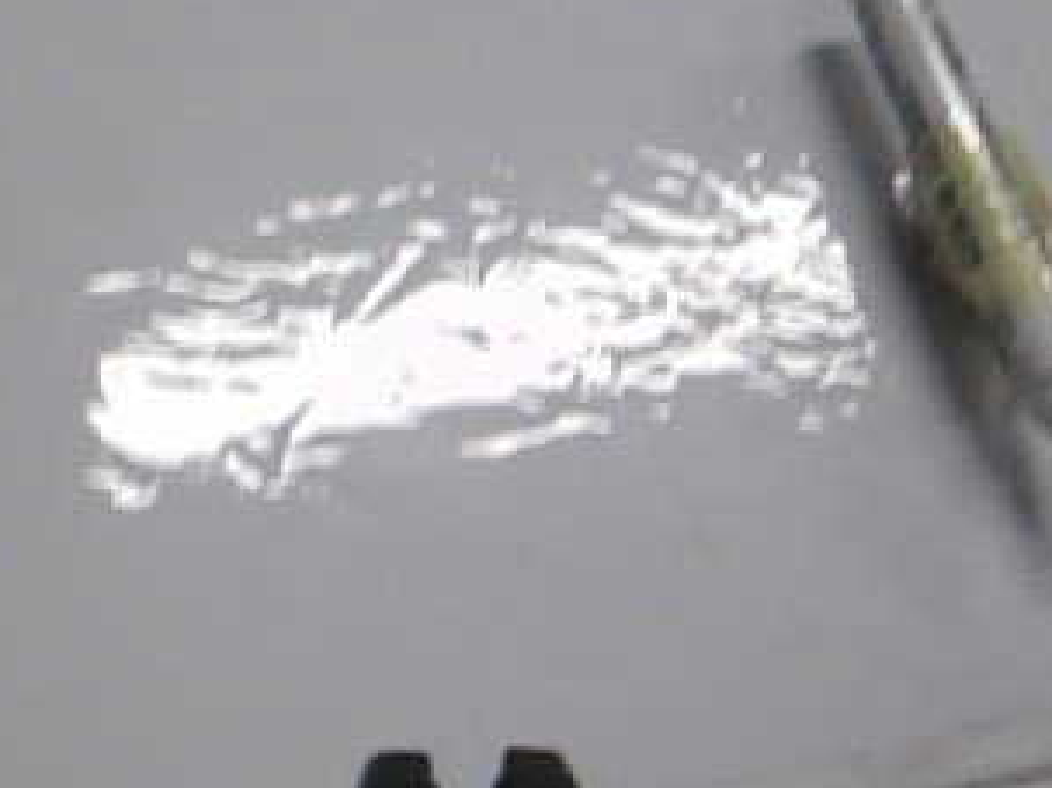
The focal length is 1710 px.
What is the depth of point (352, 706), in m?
0.283
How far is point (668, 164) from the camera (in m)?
0.342
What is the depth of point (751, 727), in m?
0.292
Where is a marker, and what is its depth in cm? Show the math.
Pixel: (973, 199)
Endpoints: (929, 252), (1047, 193)
Size in the image = √((1047 − 929)² + (252 − 193)²) = 132 px
Physical size ≈ 2.6 cm
Depth = focal length × physical size / size in the image = 1710 × 2.6 / 132 = 33.7 cm
